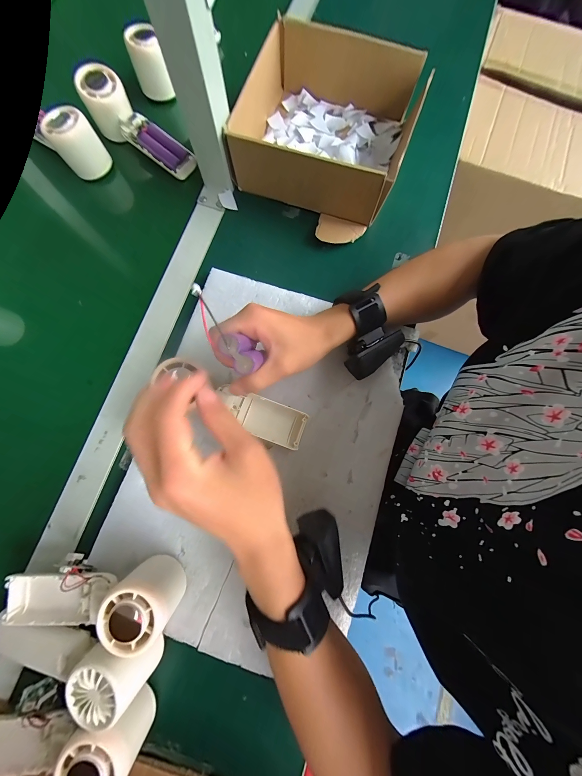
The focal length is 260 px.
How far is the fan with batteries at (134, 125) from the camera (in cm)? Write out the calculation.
Opposite edges: (77, 67), (185, 180)
True size ≈ 22.5 cm
Size in the image = √((185 − 77)² + (180 − 67)²) = 156 px
Distance = focal length × true size ÷ size in the image = 260 × 22.5 ÷ 156 = 37.5 cm
